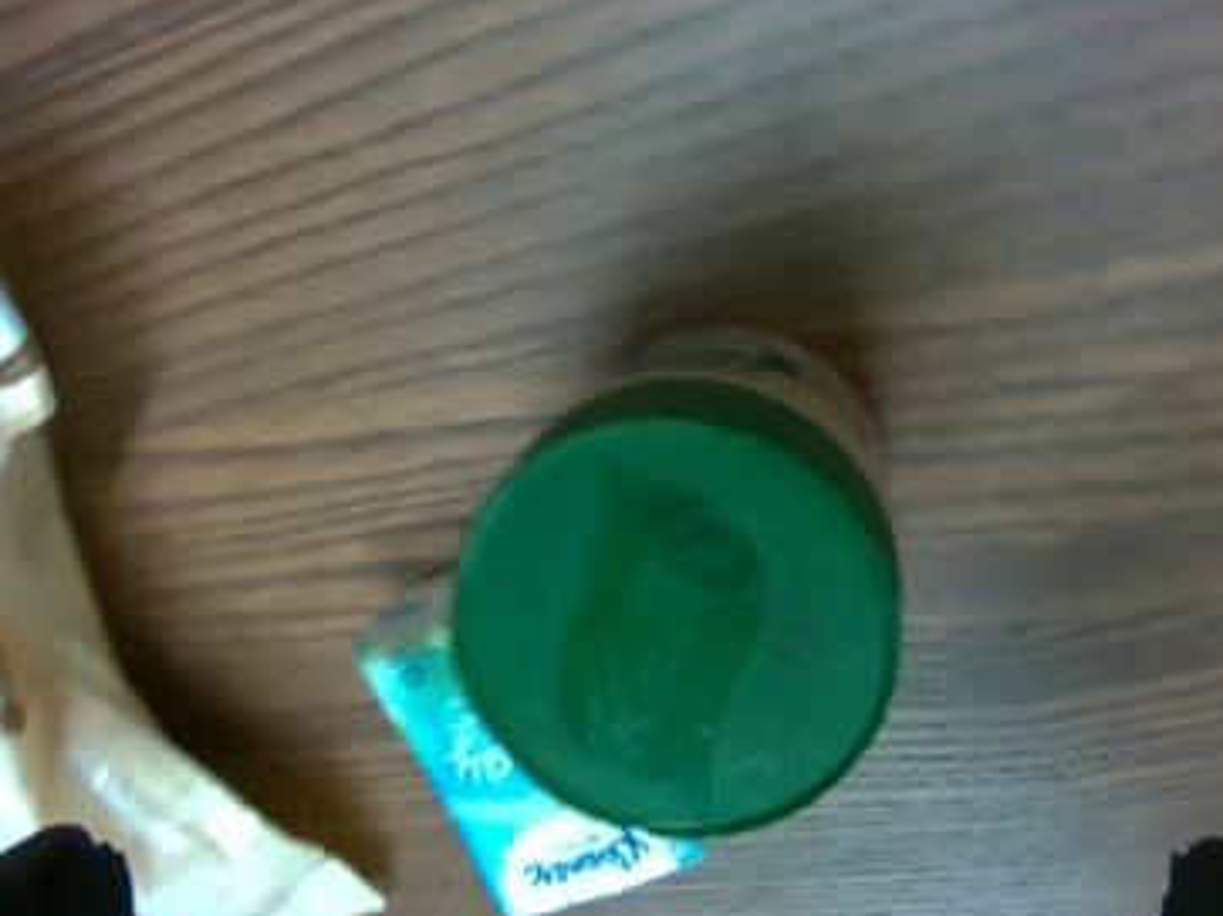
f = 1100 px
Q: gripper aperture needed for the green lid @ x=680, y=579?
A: 0.062 m.
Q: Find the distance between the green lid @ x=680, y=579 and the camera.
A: 0.154 m.
